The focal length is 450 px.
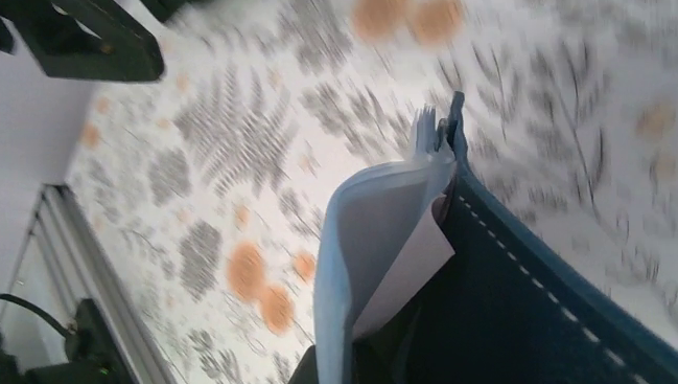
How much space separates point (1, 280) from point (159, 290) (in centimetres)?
39.0

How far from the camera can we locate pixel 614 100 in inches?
7.30

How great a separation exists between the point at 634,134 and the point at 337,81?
166 millimetres

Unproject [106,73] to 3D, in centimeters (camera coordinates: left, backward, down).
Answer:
(8.2, -15.8, -4.1)

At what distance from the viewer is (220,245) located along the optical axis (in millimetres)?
339

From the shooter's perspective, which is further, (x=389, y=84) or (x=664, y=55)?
(x=389, y=84)

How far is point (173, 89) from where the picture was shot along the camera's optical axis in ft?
1.352

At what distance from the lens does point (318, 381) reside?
7.2 cm

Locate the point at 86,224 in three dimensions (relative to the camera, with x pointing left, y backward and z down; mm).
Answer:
(288, -506, 37)

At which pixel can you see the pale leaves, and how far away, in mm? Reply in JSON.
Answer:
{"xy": [373, 235], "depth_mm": 93}

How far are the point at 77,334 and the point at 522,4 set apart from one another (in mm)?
478

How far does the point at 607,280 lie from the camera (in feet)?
0.583

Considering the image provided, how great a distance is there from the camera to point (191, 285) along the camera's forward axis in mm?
358

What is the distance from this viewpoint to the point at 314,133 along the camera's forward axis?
0.955ft

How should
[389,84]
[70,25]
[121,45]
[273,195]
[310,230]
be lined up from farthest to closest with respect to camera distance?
[273,195] > [310,230] > [389,84] > [70,25] > [121,45]

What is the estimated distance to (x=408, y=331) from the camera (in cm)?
10.7

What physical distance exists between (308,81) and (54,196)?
0.447 metres

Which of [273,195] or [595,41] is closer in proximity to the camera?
[595,41]

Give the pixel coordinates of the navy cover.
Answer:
(571, 330)
